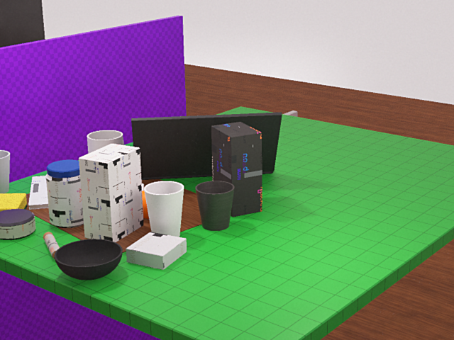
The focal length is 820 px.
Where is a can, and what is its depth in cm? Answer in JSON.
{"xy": [16, 224], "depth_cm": 157.1}
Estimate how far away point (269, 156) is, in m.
1.87
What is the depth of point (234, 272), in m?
1.43
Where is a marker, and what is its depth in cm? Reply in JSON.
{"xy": [51, 243], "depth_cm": 151.8}
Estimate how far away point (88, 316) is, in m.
2.52
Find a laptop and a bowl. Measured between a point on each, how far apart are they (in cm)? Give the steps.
Laptop: at (191, 143), depth ≈ 180.9 cm
Bowl: at (88, 258), depth ≈ 147.1 cm
Gap in the image plane ≈ 27.6 cm
Depth gap = 180.9 - 147.1 = 33.8 cm
Total distance = sqrt(gap in the image plane^2 + depth gap^2) = sqrt(27.6^2 + 33.8^2) = 43.6 cm
